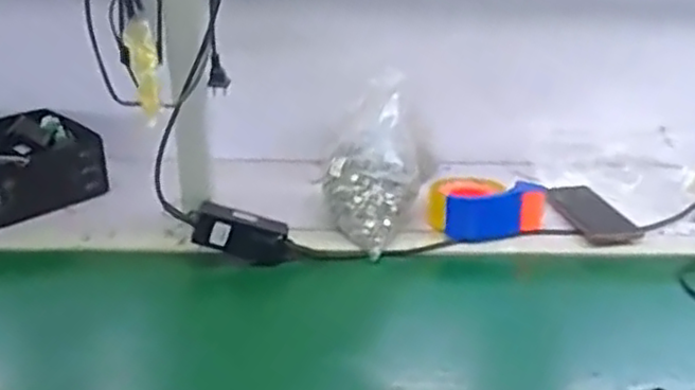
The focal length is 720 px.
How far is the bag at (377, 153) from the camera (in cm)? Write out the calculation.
Edge pixels: (404, 76), (332, 215)
Physical size ≈ 20.1 cm
Size in pixels = sqrt((404 - 332)^2 + (215 - 76)^2) = 157 px
Depth = focal length * physical size / size in pixels = 720 * 20.1 / 157 = 92.2 cm
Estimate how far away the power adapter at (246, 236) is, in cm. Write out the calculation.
Edge pixels: (195, 222), (289, 250)
Physical size ≈ 12.4 cm
Size in pixels = sqrt((289 - 195)^2 + (250 - 222)^2) = 98 px
Depth = focal length * physical size / size in pixels = 720 * 12.4 / 98 = 91.1 cm
